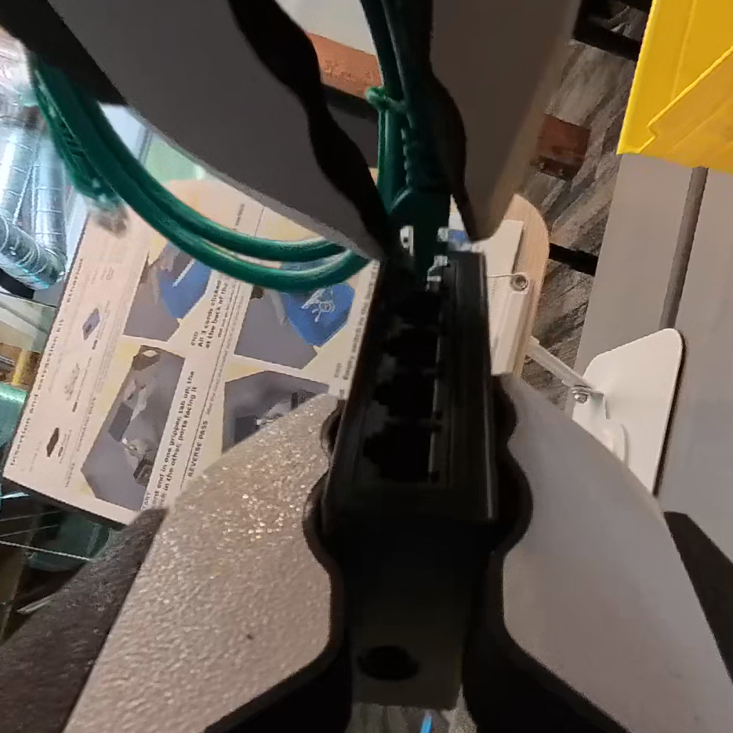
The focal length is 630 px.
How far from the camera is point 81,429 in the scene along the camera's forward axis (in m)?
0.541

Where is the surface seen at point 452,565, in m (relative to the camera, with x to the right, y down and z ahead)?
(0.013, 0.029, 0.087)

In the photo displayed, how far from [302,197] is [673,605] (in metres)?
0.084

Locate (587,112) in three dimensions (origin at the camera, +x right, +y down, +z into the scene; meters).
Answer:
(1.146, -1.251, 3.279)

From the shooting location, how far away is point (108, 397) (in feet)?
1.758

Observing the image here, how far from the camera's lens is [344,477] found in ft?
0.293

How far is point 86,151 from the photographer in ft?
0.426

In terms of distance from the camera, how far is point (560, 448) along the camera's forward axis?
0.104 meters

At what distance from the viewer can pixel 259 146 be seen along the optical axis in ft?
0.343

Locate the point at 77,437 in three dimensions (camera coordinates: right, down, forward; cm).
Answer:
(-23.4, 6.5, 54.2)

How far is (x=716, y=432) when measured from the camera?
1.282 ft

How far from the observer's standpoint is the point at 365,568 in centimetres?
8.9

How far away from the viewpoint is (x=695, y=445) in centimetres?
40.6
